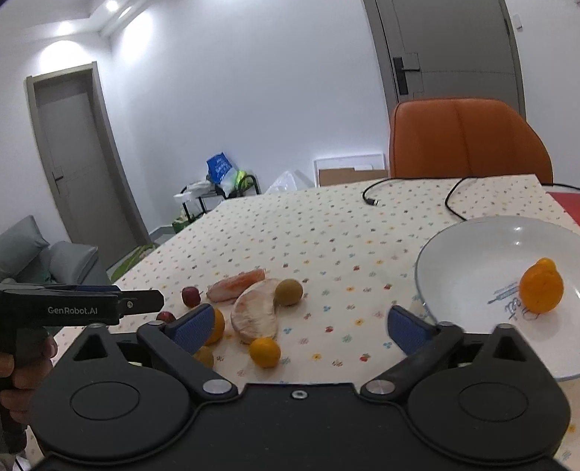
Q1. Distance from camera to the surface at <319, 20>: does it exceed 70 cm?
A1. Yep

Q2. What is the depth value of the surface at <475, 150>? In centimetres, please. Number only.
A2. 56

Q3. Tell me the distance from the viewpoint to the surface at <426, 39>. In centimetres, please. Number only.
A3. 115

